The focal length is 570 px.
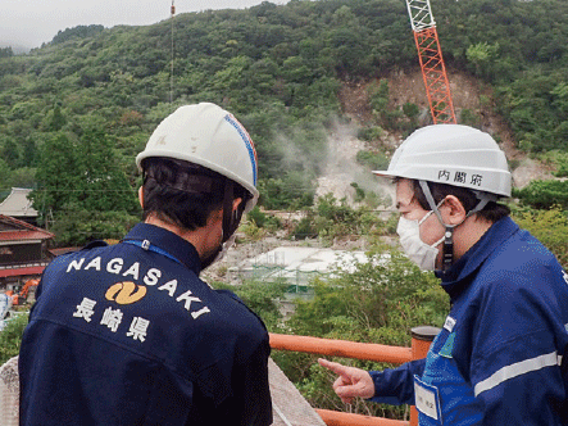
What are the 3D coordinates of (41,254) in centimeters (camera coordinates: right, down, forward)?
(-1413, 243, 3290)

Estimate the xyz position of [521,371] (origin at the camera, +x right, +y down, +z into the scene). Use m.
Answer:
(0.50, 0.33, 1.22)

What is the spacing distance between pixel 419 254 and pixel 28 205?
42.1 m

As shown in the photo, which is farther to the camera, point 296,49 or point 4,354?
point 296,49

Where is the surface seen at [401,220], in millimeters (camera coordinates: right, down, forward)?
(358, 21, 1748)

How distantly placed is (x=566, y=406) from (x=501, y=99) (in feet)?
223

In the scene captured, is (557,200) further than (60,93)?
No

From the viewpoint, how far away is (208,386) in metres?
1.02

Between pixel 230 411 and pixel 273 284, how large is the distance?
19.4 metres

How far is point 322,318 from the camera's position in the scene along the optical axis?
13.7 meters

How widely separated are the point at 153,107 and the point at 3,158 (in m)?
19.5

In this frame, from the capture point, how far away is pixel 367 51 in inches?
2849

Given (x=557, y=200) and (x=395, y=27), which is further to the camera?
(x=395, y=27)

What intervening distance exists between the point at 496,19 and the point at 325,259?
182ft

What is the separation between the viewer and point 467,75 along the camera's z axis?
227ft

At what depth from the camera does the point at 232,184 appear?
129 cm

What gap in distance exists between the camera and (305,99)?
69608mm

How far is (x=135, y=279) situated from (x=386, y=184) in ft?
185

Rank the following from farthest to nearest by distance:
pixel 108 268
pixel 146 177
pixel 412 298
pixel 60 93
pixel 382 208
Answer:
pixel 60 93, pixel 382 208, pixel 412 298, pixel 146 177, pixel 108 268

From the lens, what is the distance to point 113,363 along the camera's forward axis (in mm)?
977

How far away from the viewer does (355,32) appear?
75.2 m

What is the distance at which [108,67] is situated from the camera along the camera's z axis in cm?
7671

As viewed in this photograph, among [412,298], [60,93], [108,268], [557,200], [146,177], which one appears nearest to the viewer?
[108,268]
